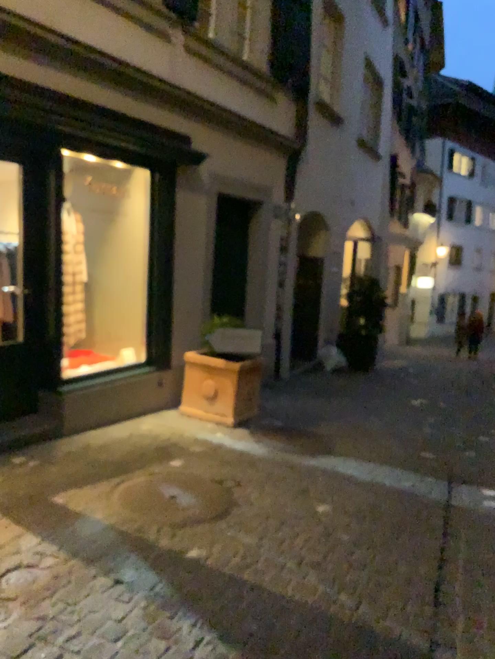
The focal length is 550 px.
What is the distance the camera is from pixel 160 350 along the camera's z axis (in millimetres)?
4977

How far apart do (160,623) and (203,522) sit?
0.86 metres

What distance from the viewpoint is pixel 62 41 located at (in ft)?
12.3

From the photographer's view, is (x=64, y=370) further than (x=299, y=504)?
Yes

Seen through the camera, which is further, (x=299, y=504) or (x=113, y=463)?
(x=113, y=463)

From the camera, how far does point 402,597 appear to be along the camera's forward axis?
2389 mm

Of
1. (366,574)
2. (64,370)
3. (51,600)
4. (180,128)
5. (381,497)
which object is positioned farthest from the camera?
(180,128)

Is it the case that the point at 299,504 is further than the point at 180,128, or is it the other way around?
the point at 180,128

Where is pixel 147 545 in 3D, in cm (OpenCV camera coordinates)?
(-47, 106, 261)

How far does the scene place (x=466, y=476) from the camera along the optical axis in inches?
158

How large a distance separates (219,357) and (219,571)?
2.65 m

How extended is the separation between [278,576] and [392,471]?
1.81m

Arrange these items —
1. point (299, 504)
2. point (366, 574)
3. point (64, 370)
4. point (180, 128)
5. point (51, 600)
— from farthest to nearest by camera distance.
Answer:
point (180, 128) > point (64, 370) > point (299, 504) > point (366, 574) > point (51, 600)

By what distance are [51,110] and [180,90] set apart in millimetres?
1420

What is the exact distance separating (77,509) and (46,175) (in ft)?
7.79

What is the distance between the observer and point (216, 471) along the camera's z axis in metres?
3.72

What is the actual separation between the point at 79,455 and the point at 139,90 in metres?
2.84

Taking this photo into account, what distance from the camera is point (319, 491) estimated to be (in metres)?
3.49

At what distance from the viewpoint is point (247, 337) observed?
16.3 feet

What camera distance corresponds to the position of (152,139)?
446 cm

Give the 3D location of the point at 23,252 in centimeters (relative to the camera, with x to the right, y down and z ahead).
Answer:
(-160, -50, 398)

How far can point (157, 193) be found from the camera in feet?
15.3

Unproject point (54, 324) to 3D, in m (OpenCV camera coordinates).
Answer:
(-1.45, 0.02, 4.17)
